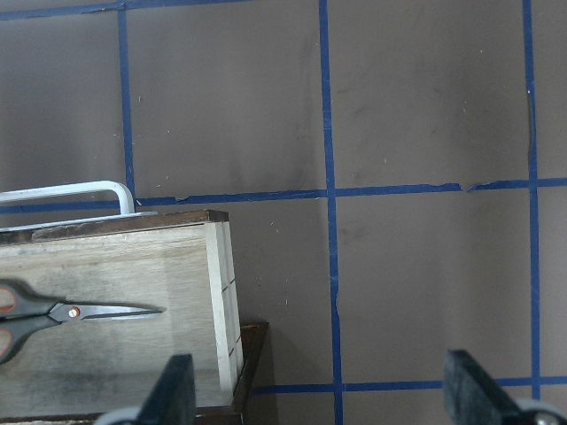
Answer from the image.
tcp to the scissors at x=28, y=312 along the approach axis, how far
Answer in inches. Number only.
8.7
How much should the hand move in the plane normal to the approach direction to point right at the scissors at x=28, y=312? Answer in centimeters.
25.7 left; 5.9 down
